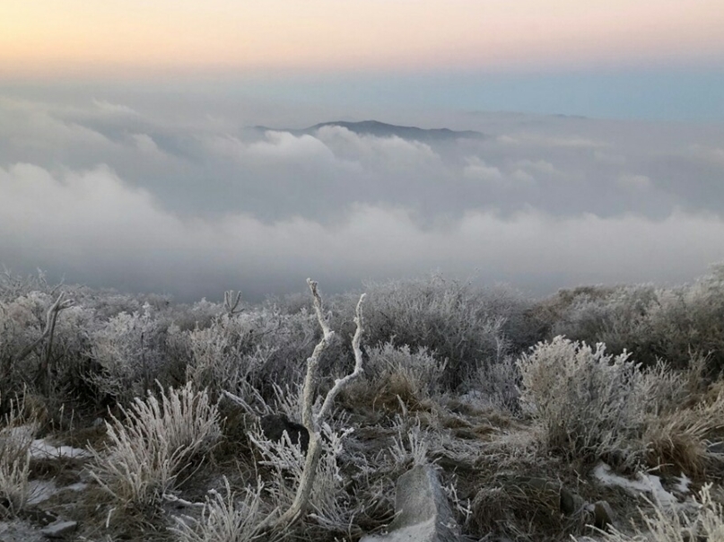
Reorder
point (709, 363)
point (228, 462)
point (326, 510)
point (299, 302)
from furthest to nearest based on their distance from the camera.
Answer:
point (299, 302) > point (709, 363) > point (228, 462) > point (326, 510)

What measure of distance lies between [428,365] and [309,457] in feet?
13.2

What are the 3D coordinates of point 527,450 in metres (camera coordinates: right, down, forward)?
(1.20, 1.30, 4.29)

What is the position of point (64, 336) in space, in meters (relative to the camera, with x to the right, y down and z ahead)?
(-3.08, 0.68, 6.09)

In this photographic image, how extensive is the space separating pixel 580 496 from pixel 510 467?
471mm

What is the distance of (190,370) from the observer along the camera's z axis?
5.32 meters

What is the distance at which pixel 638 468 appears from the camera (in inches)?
165

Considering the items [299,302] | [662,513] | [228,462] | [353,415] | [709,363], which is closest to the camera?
[662,513]

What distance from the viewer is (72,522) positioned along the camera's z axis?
349 centimetres

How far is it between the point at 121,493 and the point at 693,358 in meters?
7.25

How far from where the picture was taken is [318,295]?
297 centimetres

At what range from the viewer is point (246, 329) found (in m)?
6.07

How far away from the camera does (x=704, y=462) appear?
14.7 feet

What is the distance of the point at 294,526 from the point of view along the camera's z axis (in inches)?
130

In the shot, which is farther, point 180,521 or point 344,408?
point 344,408

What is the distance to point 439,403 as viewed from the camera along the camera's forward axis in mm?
5840

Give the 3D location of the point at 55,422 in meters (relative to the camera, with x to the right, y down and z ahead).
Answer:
(-2.65, 1.30, 5.08)

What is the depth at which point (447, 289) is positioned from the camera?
12.2m

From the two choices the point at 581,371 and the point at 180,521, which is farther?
the point at 581,371

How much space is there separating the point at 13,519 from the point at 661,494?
4113mm

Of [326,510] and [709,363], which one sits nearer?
[326,510]

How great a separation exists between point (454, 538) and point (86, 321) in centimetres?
520

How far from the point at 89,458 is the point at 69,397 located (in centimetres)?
148
